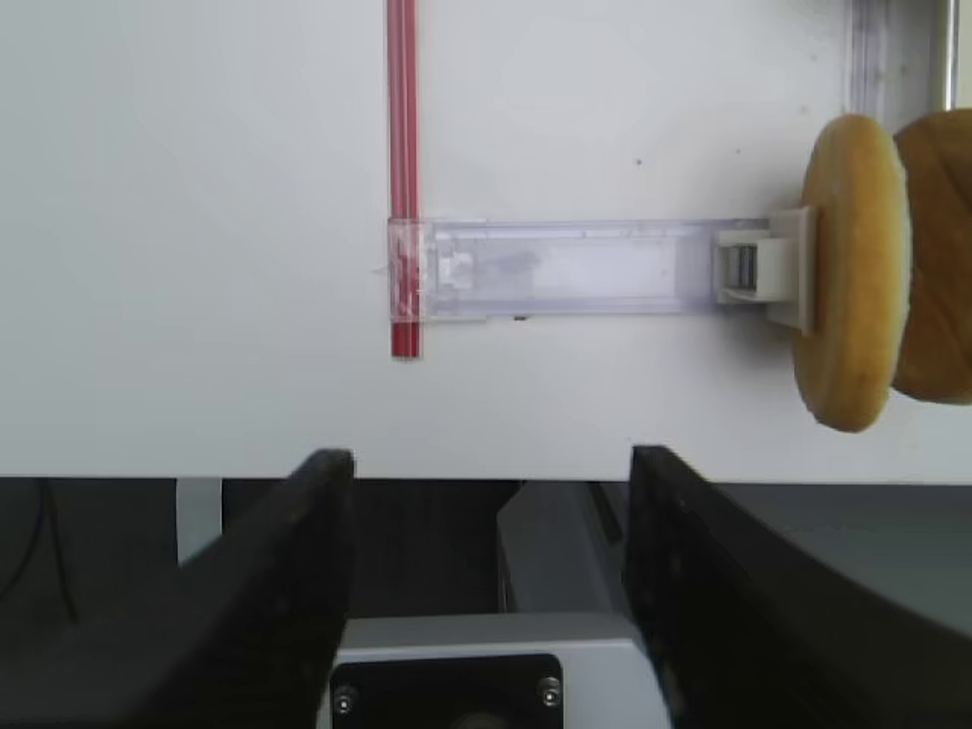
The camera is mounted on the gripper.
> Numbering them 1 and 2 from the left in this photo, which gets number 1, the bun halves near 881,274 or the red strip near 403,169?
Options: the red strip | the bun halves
the red strip
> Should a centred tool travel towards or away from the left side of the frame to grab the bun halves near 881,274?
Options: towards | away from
away from
